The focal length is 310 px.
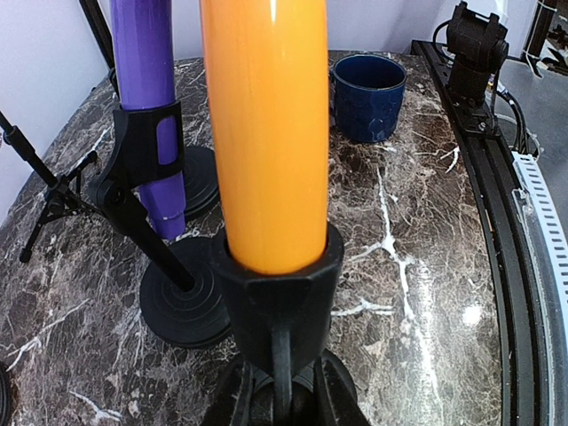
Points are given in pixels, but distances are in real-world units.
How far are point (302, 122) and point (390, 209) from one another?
10.39 inches

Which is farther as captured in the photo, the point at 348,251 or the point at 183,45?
the point at 183,45

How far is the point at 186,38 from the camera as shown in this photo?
0.604 m

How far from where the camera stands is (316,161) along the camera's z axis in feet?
0.252

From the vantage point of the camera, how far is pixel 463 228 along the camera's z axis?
0.282m

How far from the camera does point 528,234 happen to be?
26.2 centimetres

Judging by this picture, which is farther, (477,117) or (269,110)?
(477,117)

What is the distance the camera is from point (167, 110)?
155 millimetres

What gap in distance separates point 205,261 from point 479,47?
41.9 centimetres

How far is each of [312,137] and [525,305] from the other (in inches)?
11.93

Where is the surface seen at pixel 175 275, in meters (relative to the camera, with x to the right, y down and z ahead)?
(-0.083, 0.050, 0.236)

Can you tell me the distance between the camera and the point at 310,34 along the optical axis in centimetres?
6.2

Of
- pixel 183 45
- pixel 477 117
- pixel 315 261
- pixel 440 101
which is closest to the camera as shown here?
pixel 315 261

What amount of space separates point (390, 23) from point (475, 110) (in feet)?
0.940

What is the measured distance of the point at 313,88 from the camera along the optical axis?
69 millimetres

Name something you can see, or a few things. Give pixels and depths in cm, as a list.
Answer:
- purple microphone [146,98]: 14.6 cm

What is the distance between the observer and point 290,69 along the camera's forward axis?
2.51 inches

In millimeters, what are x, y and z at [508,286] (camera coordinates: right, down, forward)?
(233, 72, 238)
